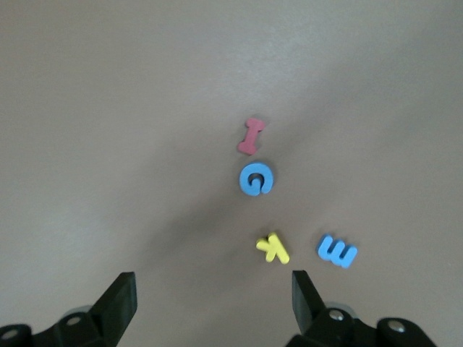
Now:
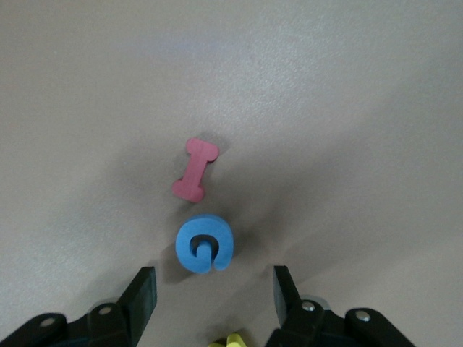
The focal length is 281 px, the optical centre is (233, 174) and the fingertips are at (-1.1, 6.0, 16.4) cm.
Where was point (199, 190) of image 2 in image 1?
[253, 147]
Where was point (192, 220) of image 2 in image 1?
[249, 165]
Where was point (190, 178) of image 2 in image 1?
[248, 140]
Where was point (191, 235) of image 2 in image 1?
[248, 173]
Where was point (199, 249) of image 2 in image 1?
[253, 182]
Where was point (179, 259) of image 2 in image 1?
[242, 187]
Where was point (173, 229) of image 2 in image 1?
[237, 171]
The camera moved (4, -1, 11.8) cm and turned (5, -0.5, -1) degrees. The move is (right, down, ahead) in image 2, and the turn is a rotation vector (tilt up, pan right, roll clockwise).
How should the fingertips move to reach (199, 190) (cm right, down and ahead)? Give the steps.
Same point in image 1: (253, 147)
Lens distortion: small
With the camera's turn undone = (253, 147) rotated by (-5, 0.5, 1) degrees = (256, 172)
Parallax in x = 256 - 199 = 57 px
Pixels from centre = 256 - 233 = 23 px
Depth = (focal length × move right - pixels from centre × move ahead) / parallax = (281 × 4 - 23 × 11.8) / 57 = (1124 - 271.4) / 57 = 852.6 / 57 = 15.0 cm
Right of the camera = (x - centre x) × depth / focal length = (199 - 233) × 15.0 / 281 = -1.8 cm
Down from the camera = (y - centre y) × depth / focal length = (190 - 174) × 15.0 / 281 = 0.9 cm
Offset = (right, down, depth) - fingertips = (-1.8, 0.9, 15.0) - (-1.1, 6.0, 16.4) = (-0.7, -5.1, -1.4) cm
Would closing now pinch that exact spot? no
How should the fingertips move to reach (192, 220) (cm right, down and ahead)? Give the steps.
Same point in image 1: (249, 165)
Lens distortion: small
With the camera's turn undone = (249, 165) rotated by (-5, 0.5, 1) degrees = (251, 190)
Parallax in x = 251 - 192 = 59 px
Pixels from centre = 251 - 233 = 18 px
Depth = (focal length × move right - pixels from centre × move ahead) / parallax = (281 × 4 - 18 × 11.8) / 59 = (1124 - 212.4) / 59 = 911.6 / 59 = 15.5 cm
Right of the camera = (x - centre x) × depth / focal length = (192 - 233) × 15.5 / 281 = -2.3 cm
Down from the camera = (y - centre y) × depth / focal length = (220 - 174) × 15.5 / 281 = 2.5 cm
Offset = (right, down, depth) - fingertips = (-2.3, 2.5, 15.5) - (-1.1, 6.0, 16.4) = (-1.2, -3.5, -0.9) cm
Would closing now pinch that exact spot? no
